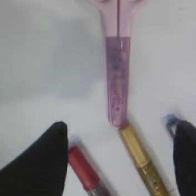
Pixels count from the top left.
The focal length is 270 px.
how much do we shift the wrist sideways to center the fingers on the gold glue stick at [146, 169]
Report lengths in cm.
Right by 2.0 cm
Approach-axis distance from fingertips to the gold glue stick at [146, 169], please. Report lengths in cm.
6.6 cm
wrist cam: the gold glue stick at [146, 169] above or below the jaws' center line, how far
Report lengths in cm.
Down by 7.4 cm
